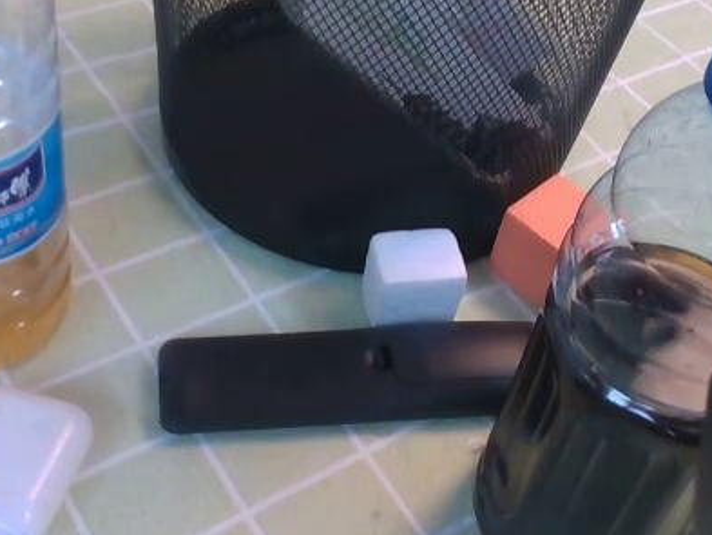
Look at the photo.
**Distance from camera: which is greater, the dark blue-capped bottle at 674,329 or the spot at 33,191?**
The spot at 33,191 is further away.

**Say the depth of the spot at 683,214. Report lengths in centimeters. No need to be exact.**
Depth: 25 centimeters.

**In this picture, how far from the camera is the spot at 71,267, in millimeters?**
Approximately 425 millimeters.

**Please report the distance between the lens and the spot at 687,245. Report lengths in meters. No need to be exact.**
About 0.25 meters from the camera.

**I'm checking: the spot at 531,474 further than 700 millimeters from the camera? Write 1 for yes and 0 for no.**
0

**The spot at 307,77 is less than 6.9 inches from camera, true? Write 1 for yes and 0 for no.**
0

